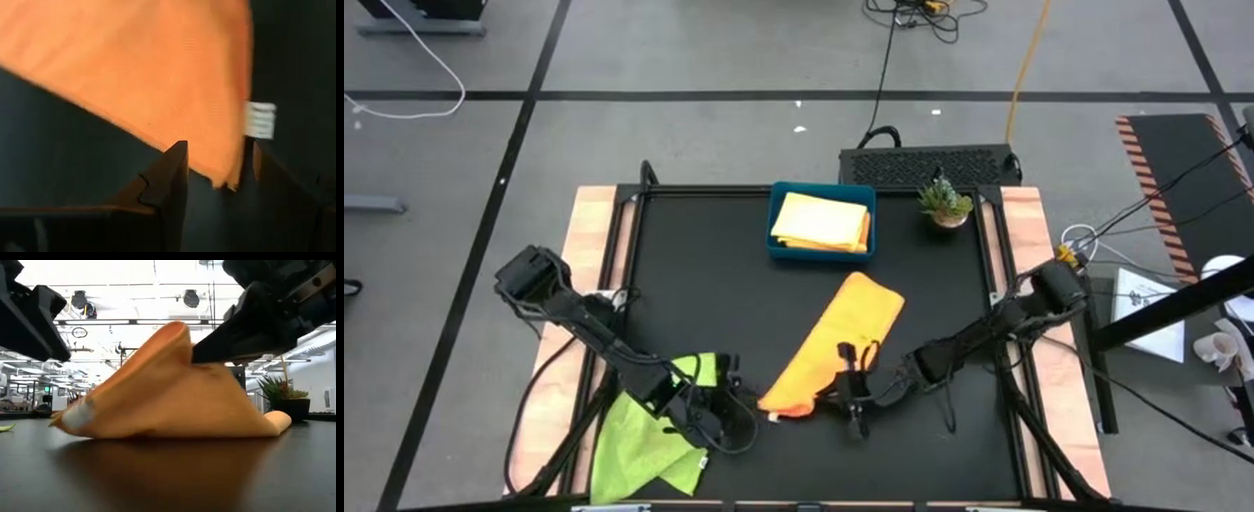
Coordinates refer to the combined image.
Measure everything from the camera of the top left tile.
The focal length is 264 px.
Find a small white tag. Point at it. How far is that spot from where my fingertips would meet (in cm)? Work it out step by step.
Where the fingertips would meet: at (222, 154), depth ≈ 11.0 cm
Small white tag: at (260, 118), depth ≈ 18.9 cm
Ahead = object depth − fingertip depth = 18.9 − 11.0 = 7.9 cm
Right of the fingertips ≈ 3.5 cm
Down from the fingertips ≈ -1.2 cm
Distance = √(ahead² + right² + down²) = √(7.9² + 3.5² + (-1.2)²) = 8.7 cm
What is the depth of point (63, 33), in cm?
24.0
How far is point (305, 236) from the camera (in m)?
0.066
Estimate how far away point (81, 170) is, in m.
0.201
